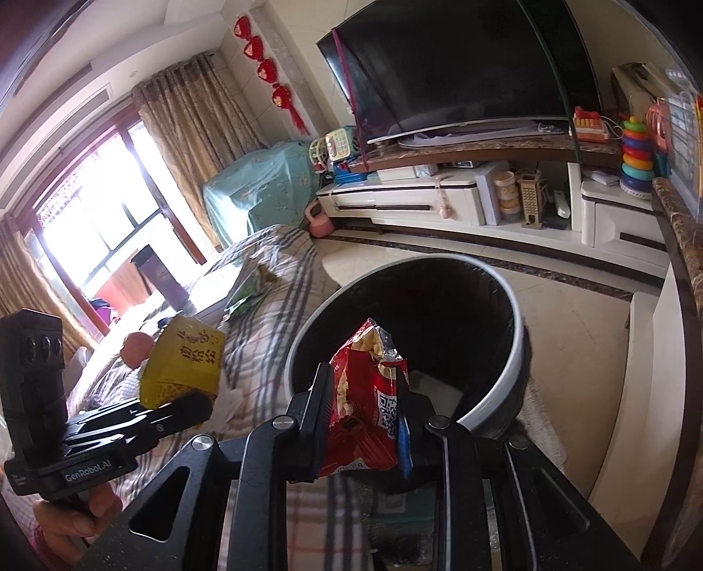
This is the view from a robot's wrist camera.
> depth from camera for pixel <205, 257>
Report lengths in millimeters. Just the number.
2430
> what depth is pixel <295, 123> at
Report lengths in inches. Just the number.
65.7
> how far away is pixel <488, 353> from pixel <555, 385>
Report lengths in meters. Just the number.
0.505
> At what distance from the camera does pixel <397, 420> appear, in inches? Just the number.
3.5
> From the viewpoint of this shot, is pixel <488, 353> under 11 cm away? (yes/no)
No.
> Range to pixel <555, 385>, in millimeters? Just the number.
528
